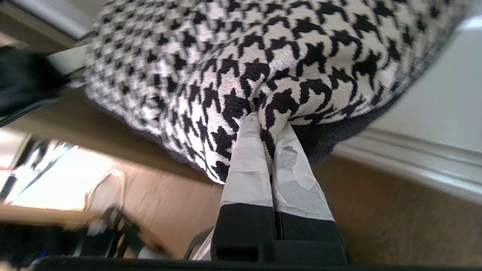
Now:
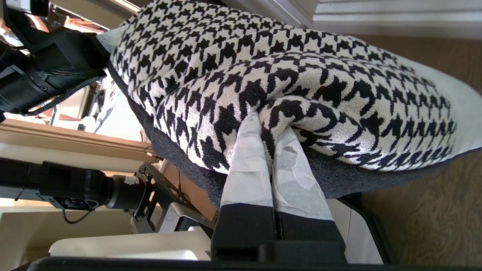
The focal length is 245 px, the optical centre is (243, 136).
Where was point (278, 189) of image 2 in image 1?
on the gripper
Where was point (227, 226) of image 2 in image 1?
on the gripper
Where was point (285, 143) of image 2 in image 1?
on the gripper
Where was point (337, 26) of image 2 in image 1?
hidden
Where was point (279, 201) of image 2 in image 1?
on the gripper
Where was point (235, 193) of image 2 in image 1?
on the gripper
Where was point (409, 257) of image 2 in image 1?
out of view
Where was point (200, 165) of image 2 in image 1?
moved
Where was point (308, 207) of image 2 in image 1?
on the gripper
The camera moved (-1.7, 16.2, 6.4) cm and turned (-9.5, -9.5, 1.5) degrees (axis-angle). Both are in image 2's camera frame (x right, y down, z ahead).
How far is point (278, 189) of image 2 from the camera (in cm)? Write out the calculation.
Match in image 1: it moves with the camera, so can't triangulate
Depth by eye ≈ 8.6 cm
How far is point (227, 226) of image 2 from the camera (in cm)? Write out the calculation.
Match in image 1: it moves with the camera, so can't triangulate
Depth by eye ≈ 7.2 cm
